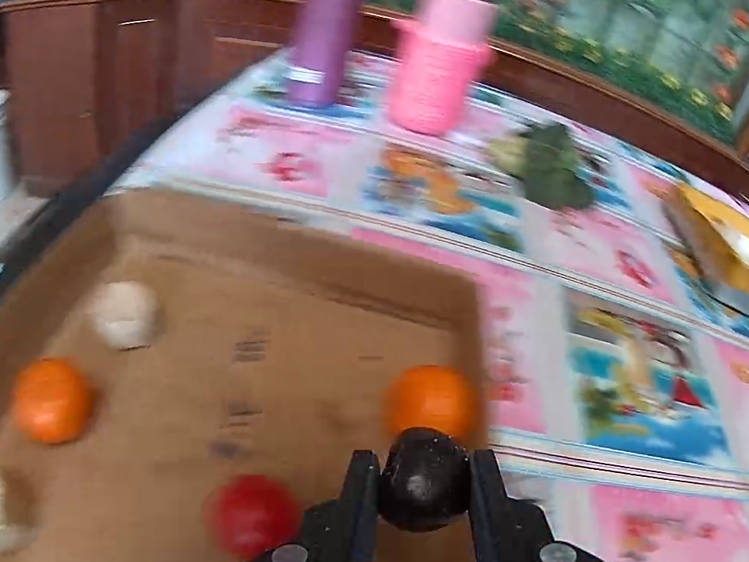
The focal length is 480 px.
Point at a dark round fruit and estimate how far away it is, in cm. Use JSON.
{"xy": [424, 486], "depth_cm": 10.8}
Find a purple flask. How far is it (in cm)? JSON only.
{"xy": [338, 1], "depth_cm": 34.3}
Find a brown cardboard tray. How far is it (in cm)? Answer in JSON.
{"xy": [287, 314], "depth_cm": 22.7}
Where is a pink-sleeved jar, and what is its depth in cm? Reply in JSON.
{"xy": [442, 51], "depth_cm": 36.7}
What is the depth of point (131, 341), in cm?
18.0
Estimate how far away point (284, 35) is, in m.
1.061
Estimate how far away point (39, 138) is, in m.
1.070
